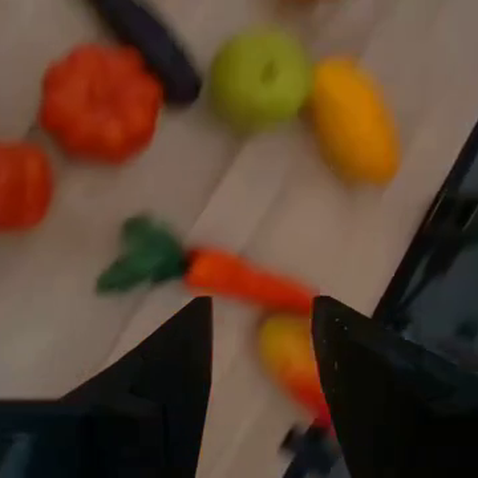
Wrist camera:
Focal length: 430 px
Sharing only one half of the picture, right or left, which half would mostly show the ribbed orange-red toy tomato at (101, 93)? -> left
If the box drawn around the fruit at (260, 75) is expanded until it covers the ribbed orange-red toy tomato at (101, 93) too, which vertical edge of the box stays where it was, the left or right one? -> right
